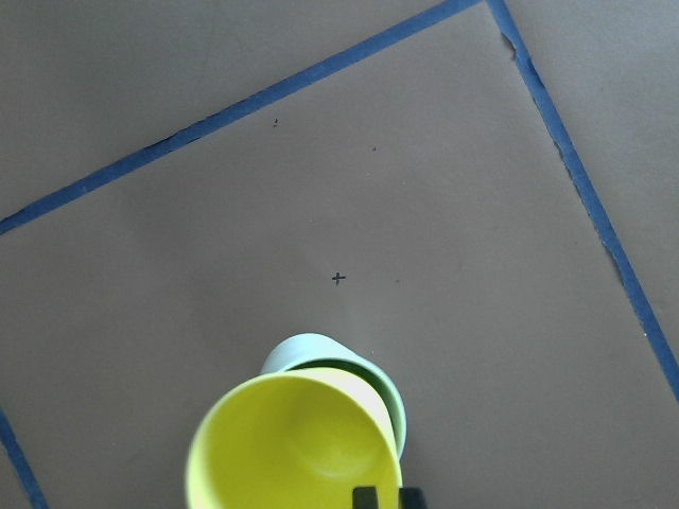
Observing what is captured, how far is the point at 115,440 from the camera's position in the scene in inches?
12.28

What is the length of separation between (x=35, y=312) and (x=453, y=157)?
283 millimetres

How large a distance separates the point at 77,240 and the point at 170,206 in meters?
0.063

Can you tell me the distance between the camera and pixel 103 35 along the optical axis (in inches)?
12.25

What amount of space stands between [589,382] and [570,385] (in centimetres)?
1.2

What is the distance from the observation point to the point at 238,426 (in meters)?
0.209

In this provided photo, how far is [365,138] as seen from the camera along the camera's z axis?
12.24 inches

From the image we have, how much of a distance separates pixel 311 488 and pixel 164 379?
13.6 cm

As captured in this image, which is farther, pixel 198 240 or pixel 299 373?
pixel 198 240

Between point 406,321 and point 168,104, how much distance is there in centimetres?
20.5

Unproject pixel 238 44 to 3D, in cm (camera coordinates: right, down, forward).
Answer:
(-6.5, -13.3, 31.1)

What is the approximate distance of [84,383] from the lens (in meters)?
0.312

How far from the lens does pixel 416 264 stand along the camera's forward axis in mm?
311

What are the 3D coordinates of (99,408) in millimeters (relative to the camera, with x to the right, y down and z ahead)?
(-154, 99, 312)

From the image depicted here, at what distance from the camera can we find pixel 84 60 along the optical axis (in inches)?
12.25

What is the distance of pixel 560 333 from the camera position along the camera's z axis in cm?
31.1

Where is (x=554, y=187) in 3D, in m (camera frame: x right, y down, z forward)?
(0.135, -0.042, 0.311)

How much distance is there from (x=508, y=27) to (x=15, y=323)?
14.41 inches

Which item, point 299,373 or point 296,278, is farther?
point 296,278

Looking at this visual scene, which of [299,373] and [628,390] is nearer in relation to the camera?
[299,373]

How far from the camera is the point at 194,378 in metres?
0.312
